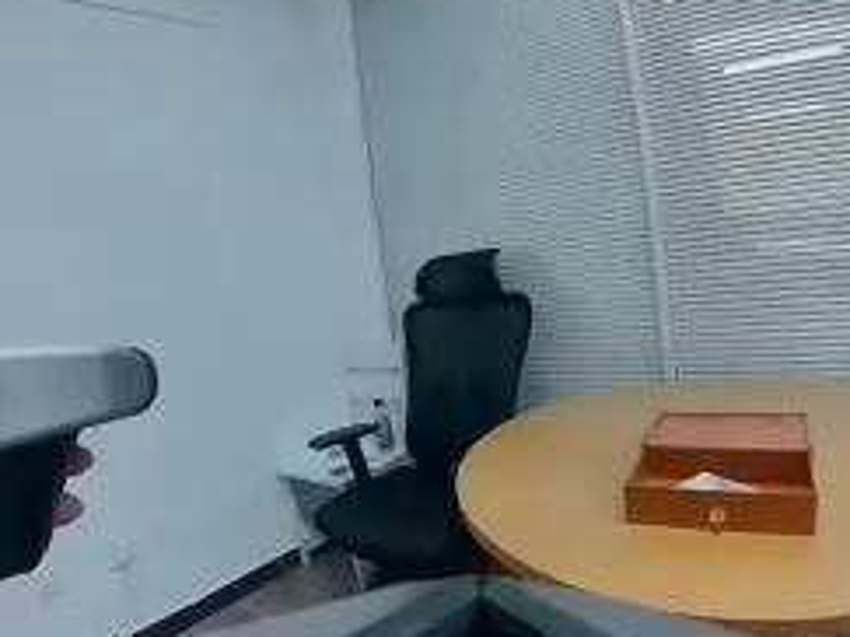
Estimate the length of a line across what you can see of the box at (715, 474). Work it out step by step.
Real size ~ 25.9 cm
Opposite edges: (634, 474), (813, 474)
Apparent size = 813 - 634 = 179 px
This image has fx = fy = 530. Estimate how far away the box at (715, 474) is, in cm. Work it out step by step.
Distance from the camera = focal length * real size / apparent size = 530 * 25.9 / 179 = 76.7 cm
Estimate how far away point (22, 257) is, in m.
1.235
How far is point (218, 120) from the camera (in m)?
1.786
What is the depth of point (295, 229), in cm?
207.5
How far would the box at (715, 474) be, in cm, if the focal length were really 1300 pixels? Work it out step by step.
Distance from the camera = focal length * real size / apparent size = 1300 * 25.9 / 179 = 188.1 cm
